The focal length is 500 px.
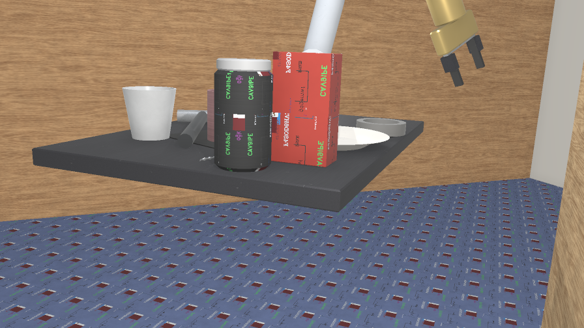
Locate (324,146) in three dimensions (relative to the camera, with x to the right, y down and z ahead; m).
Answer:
(0.047, -0.024, 0.705)

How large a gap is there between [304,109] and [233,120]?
110 mm

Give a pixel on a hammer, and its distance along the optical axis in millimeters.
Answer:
(193, 126), 889 millimeters

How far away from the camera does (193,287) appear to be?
234.0 cm

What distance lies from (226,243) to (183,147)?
214.0cm

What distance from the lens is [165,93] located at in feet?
2.80

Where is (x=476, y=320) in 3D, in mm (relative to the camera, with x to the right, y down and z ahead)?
(789, 671, 2137)

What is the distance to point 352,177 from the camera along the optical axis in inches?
26.25

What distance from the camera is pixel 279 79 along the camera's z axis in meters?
0.71

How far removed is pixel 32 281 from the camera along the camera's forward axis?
2349 millimetres

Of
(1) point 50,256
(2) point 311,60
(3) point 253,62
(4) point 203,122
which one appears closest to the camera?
(3) point 253,62

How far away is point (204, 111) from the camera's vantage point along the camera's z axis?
3.627 feet

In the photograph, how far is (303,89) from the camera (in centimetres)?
70.0

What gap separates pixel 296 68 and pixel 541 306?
6.896 ft

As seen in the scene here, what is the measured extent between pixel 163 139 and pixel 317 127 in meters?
0.32

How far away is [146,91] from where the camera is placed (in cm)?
83.6

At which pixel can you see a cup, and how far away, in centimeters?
(150, 111), 85.0 centimeters

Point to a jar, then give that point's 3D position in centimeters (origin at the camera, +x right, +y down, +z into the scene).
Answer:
(243, 114), at (-6.3, -6.4, 65.1)

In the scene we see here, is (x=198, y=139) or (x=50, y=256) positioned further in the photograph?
(x=50, y=256)

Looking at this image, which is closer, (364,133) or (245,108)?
(245,108)
